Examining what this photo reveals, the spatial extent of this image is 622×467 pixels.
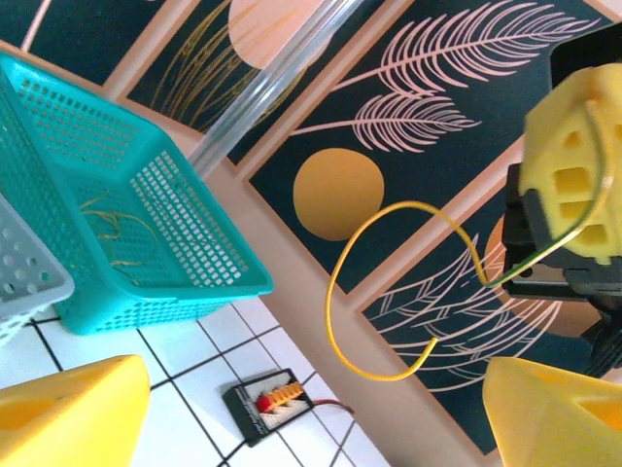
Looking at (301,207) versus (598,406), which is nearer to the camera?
(598,406)

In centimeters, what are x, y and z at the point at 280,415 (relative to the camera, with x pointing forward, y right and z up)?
(47.5, -3.6, -22.4)

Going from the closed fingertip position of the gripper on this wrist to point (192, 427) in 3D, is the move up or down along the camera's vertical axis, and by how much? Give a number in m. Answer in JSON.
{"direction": "down", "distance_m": 0.160}

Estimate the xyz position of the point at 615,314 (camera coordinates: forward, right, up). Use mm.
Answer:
(186, 150, -39)

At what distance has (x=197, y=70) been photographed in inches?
25.34

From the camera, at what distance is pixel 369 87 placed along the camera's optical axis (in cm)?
71.7

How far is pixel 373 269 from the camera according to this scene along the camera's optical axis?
2.322 ft

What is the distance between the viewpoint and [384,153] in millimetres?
707

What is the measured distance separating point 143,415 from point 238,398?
379mm

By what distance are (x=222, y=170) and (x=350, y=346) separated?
17.50 inches

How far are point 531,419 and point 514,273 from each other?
114 mm

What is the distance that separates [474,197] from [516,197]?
0.500m

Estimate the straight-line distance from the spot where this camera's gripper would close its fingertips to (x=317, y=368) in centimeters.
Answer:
67.0

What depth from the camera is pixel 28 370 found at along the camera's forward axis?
30.7 centimetres

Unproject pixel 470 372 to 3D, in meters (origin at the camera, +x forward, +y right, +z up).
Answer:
(0.646, 0.274, -0.231)

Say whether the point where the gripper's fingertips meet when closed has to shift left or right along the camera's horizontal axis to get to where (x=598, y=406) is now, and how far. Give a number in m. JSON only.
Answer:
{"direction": "right", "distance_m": 0.053}

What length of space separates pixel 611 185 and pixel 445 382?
2.040ft

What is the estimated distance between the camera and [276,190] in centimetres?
77.6

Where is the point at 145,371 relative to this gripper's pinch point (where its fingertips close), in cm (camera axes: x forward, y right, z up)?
(0.0, -4.2, 0.1)

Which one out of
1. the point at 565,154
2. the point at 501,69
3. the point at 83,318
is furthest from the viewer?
the point at 501,69

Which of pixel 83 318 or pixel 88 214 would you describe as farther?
pixel 88 214

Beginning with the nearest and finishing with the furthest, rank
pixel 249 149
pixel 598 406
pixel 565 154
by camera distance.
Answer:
pixel 598 406
pixel 565 154
pixel 249 149

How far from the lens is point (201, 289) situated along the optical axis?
37.8cm

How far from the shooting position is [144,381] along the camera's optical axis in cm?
9.3

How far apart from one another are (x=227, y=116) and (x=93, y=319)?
537 millimetres

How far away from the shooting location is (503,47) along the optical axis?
63.9 cm
